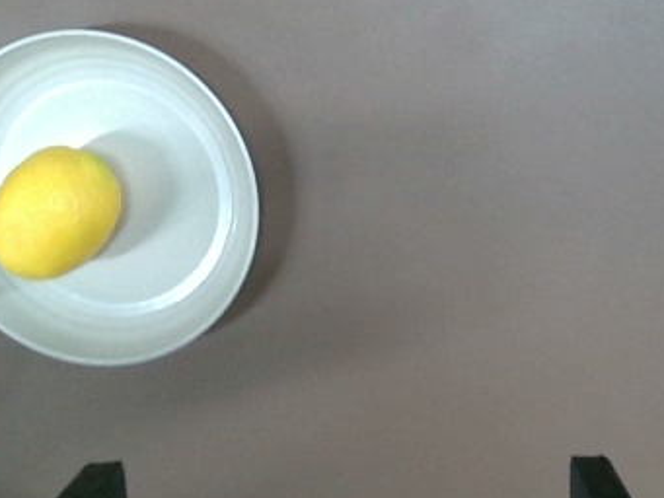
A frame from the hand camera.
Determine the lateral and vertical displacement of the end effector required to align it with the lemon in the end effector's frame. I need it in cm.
Left by 17.0 cm, up by 2.4 cm
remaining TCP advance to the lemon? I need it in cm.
24.2 cm
